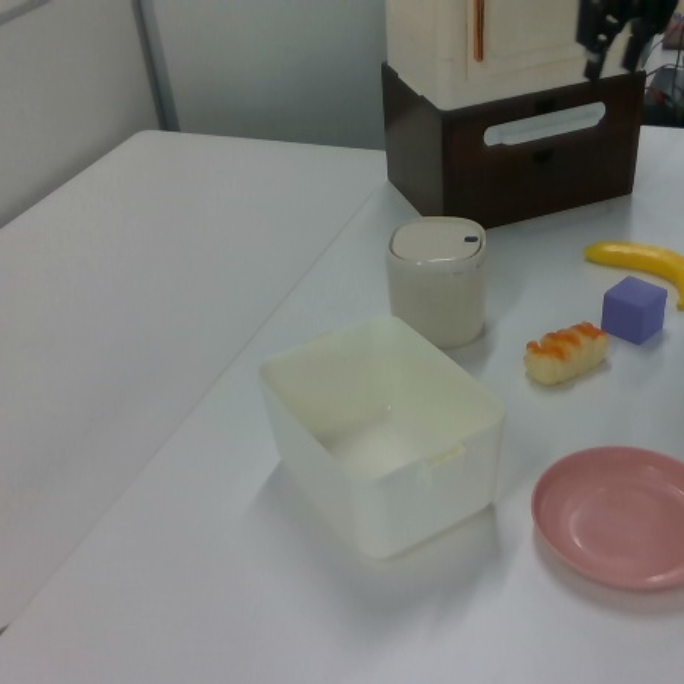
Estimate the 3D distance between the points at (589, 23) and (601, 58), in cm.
5.5
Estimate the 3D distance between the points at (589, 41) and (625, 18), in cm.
4.6
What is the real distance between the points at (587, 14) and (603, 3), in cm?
2.0
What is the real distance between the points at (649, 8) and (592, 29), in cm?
7.7
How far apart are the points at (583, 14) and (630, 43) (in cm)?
10.5
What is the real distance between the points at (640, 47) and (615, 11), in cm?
8.0
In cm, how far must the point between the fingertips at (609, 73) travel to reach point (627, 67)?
2.8
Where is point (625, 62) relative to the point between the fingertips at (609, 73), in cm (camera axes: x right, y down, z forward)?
2.2, -1.6, 0.9
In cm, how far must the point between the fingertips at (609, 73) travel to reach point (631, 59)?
3.1
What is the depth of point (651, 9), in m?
1.04
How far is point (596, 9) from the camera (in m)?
1.00
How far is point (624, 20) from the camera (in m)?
1.02
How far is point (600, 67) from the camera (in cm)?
106.4
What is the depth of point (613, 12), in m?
1.02
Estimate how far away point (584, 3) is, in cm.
100.5
